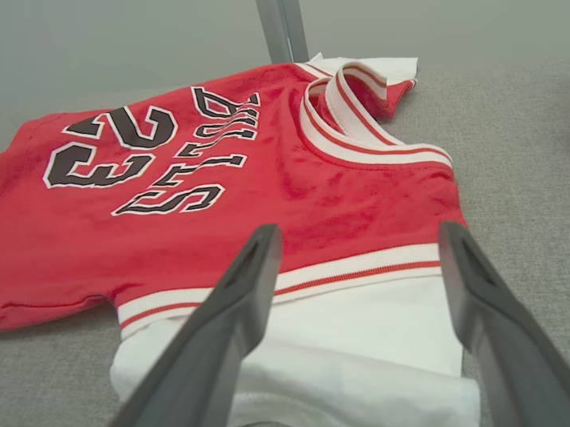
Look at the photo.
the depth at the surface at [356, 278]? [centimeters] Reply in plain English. It's about 19.0 centimeters away.
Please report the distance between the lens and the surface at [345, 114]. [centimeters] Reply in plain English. 27.2 centimeters from the camera.
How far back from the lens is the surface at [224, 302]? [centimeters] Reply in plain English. It's about 8.4 centimeters away.
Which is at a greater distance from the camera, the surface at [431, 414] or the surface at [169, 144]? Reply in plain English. Probably the surface at [169, 144].
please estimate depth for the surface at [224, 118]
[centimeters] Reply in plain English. Looks like 34.9 centimeters.
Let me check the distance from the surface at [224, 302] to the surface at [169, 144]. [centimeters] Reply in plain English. Approximately 26.6 centimeters.
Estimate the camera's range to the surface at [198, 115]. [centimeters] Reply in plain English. It's roughly 34.9 centimeters from the lens.
